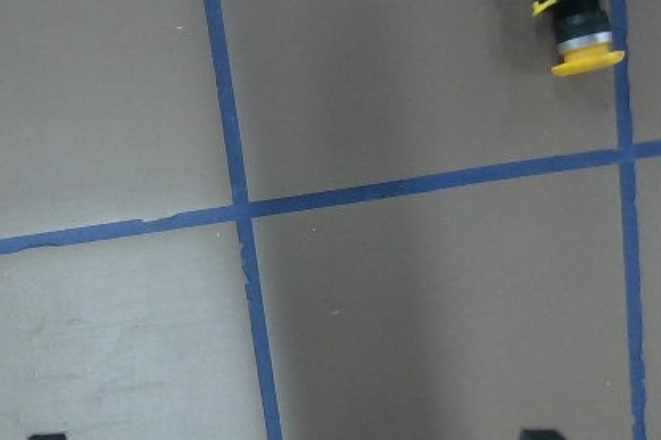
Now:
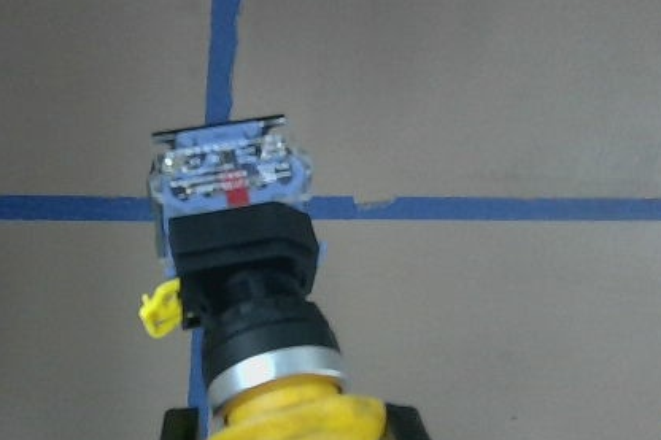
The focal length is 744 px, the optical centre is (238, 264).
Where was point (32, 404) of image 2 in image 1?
[518, 309]
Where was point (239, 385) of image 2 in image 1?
moved
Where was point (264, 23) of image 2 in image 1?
[637, 36]
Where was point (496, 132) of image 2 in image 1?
out of view
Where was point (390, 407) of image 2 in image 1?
on the gripper
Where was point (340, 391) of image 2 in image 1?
moved
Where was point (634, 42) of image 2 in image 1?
out of view
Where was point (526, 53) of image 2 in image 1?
out of view
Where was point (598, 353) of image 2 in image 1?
out of view
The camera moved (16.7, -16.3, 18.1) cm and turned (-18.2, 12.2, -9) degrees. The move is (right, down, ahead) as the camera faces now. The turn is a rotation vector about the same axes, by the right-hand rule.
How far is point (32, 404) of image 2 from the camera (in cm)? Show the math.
Match in image 1: (518, 309)
Lens distortion: small
With the camera's turn undone = (518, 309) rotated by (18.2, -12.2, 9) degrees = (360, 103)
Parallax in x = 360 - 32 = 328 px
Pixels from centre = 360 - 238 = 122 px
Depth = (focal length * move right - pixels from centre * move ahead) / parallax = (744 * 16.7 - 122 * 18.1) / 328 = (12424.8 - 2208.2) / 328 = 10216.6 / 328 = 31.1 cm
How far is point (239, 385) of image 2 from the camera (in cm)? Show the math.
Match in image 1: it moved, so can't triangulate
Depth by eye: about 14.1 cm
